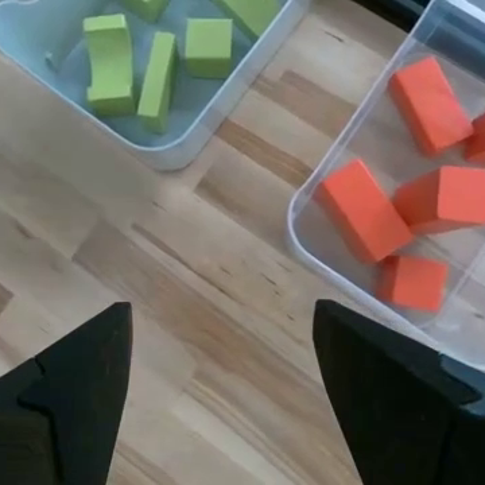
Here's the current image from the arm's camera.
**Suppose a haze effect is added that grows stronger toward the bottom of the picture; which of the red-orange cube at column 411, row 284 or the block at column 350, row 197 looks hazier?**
the red-orange cube

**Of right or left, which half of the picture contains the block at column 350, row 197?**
right

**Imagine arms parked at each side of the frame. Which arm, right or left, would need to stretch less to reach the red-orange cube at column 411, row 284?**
right

